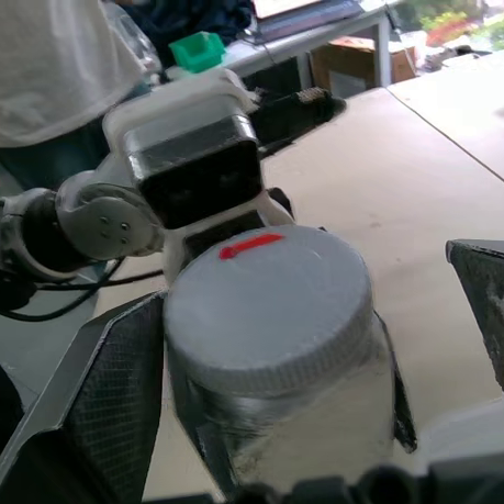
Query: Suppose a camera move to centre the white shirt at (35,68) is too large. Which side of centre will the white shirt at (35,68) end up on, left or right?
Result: right
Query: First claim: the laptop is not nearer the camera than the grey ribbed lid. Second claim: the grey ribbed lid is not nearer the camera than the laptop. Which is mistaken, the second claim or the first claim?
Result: the second claim
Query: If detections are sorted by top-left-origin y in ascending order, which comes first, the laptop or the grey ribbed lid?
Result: the laptop
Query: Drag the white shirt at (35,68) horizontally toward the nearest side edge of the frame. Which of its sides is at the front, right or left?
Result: left
